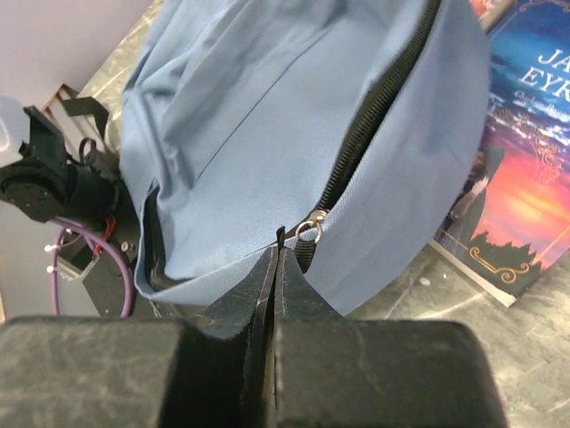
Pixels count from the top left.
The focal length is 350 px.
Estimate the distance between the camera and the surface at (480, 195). 9.7 inches
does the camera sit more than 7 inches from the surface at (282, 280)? no
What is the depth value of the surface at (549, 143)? 9.3 inches
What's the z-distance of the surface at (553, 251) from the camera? 8.4 inches
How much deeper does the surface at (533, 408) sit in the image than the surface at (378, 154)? 2.3 inches
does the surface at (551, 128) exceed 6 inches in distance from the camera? yes
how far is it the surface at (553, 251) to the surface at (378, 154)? 5.5 inches
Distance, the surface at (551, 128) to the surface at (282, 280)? 9.5 inches
